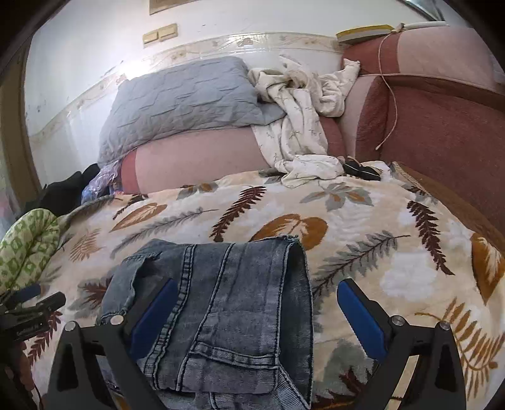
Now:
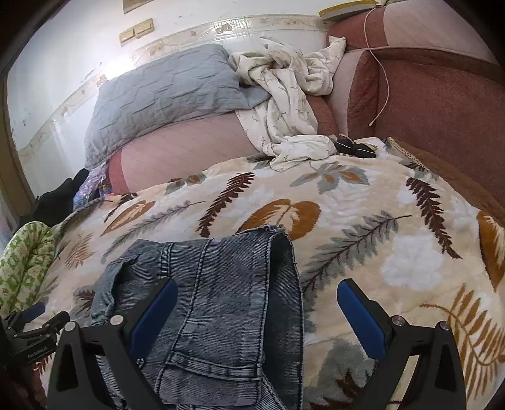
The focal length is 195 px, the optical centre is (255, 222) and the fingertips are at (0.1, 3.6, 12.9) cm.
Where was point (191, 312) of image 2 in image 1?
[211, 308]
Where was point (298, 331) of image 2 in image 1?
[308, 328]
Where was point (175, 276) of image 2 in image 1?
[197, 275]
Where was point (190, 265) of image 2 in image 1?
[213, 265]
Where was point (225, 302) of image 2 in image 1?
[244, 301]
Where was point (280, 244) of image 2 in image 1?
[295, 253]
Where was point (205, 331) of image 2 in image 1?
[227, 324]
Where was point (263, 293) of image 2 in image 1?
[277, 294]
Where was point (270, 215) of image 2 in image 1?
[281, 228]
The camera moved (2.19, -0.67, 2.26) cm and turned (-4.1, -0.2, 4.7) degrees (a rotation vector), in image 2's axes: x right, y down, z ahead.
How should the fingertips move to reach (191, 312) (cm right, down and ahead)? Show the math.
Match in image 1: (211, 308)
Lens distortion: too large to triangulate
Estimated depth: about 15.1 cm
Right of the camera: about -5.7 cm
Down from the camera: about 7.9 cm
Offset = (right, down, depth) - fingertips = (-5.7, 7.9, 15.1) - (0.1, 3.6, 12.9) = (-5.8, 4.3, 2.2) cm
Would closing now pinch that exact spot? no
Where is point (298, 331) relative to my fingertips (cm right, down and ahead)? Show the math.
Match in image 1: (308, 328)
Lens distortion: noticeable, but triangulation still works here
With the camera's turn undone = (308, 328) rotated by (4.1, 0.2, -4.7) degrees = (315, 306)
Disparity in y = 306 - 331 = -25 px
Pixels from centre = 306 - 222 = 84 px
Depth = (focal length * move down - pixels from centre * move ahead) / disparity = (195 * (-0.67) - 84 * 2.26) / (-25) = (-130.65 - 189.84) / (-25) = -320.49 / (-25) = 12.8 cm
Right of the camera: about 3.2 cm
Down from the camera: about 8.2 cm
Offset = (right, down, depth) - fingertips = (3.2, 8.2, 12.8) - (0.1, 3.6, 12.9) = (3.1, 4.6, -0.1) cm
Would closing now pinch that exact spot? no
